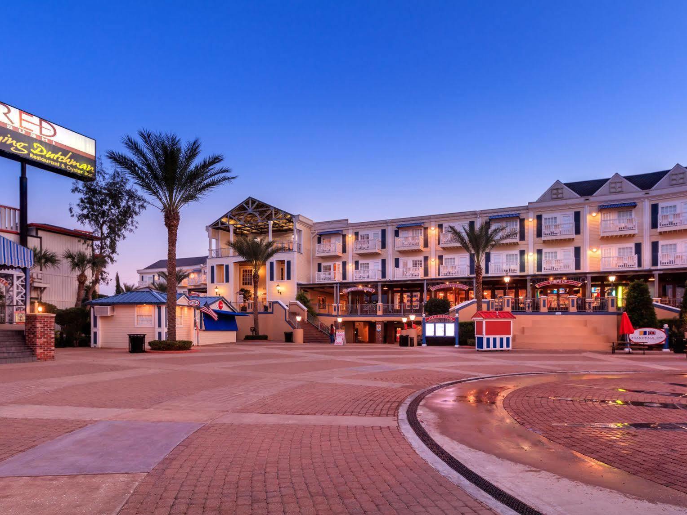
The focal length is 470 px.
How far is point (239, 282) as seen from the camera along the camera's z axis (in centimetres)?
4731

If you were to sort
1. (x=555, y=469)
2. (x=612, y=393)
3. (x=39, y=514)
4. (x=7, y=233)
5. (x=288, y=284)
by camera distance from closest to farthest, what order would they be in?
(x=39, y=514), (x=555, y=469), (x=612, y=393), (x=7, y=233), (x=288, y=284)

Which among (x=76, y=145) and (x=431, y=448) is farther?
(x=76, y=145)

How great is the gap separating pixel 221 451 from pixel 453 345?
25.4 m

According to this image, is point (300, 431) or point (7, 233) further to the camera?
point (7, 233)

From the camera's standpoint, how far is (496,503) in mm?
4223

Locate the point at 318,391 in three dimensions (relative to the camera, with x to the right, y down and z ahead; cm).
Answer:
(-56, 303, 1080)

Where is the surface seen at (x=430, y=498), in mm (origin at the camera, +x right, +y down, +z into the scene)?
(819, 2248, 4385)

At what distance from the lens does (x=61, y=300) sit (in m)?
39.2

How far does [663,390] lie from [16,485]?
12644 millimetres

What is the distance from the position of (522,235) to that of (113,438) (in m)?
37.9

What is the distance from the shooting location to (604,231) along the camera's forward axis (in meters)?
36.0

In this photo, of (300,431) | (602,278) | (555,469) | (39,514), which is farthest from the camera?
(602,278)

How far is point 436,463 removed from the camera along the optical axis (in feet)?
17.9

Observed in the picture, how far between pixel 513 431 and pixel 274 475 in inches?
153

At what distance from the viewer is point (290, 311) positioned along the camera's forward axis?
41452mm

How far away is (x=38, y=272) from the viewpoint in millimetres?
37058

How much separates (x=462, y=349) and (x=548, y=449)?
20913 mm

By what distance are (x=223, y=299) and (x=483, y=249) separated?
19.1 m

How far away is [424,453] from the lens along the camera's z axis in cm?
584

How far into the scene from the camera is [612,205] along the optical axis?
117ft

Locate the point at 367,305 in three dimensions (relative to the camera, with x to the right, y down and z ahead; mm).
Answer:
(2143, 4227, 41476)

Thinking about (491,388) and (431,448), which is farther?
(491,388)
